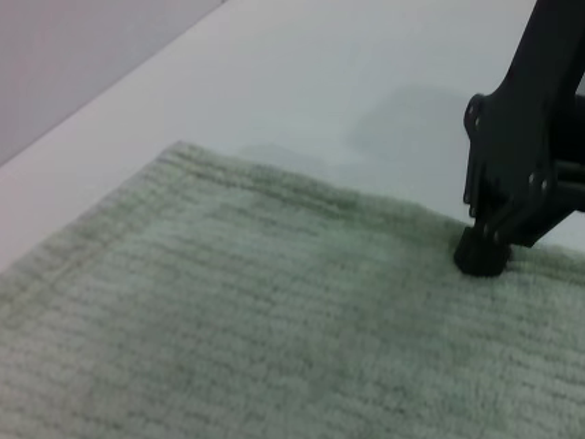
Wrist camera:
nearer of pixel (533, 55) and pixel (418, 144):
Pixel (533, 55)
nearer of pixel (205, 406) and pixel (254, 185):
Pixel (205, 406)
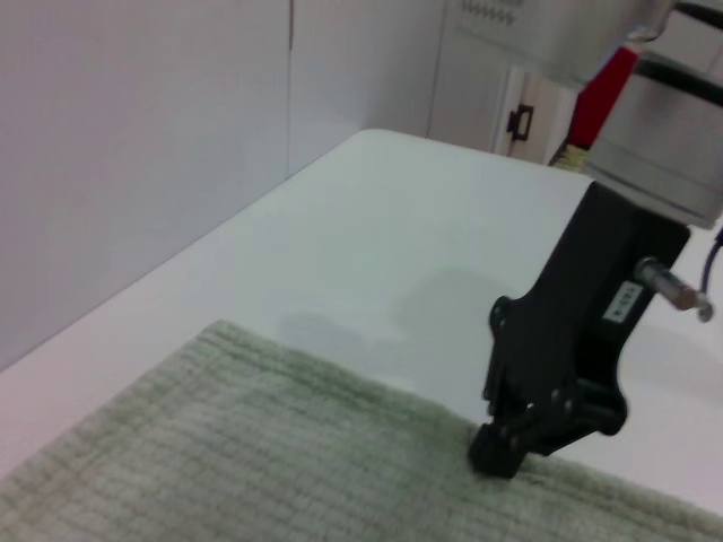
nearer of pixel (148, 351) and pixel (235, 110):
Pixel (148, 351)
nearer of pixel (327, 149) and pixel (198, 299):
Pixel (198, 299)
